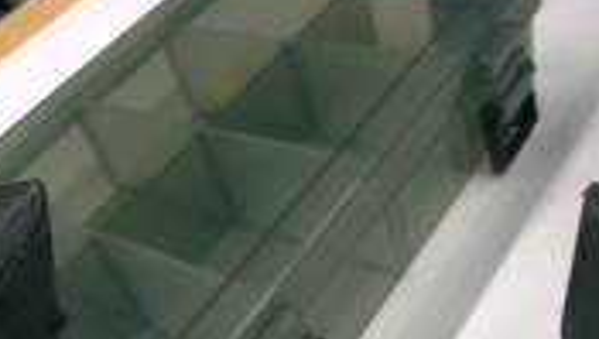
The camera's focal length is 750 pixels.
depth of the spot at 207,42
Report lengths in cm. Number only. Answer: 28.0
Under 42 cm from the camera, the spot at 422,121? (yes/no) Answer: Yes
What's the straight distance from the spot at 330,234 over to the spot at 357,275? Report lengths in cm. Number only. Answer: 2.3
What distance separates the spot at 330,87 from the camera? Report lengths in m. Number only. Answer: 0.254
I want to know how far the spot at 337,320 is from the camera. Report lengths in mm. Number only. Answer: 190
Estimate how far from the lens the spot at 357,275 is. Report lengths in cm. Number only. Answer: 19.4
